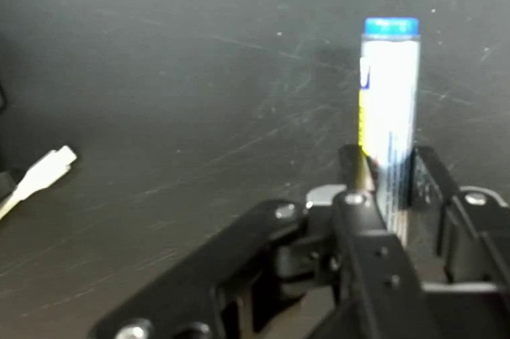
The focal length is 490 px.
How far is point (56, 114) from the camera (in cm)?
22.6
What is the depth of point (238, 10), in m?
0.207
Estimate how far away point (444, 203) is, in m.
0.136
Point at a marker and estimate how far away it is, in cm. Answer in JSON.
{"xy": [389, 62], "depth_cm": 15.4}
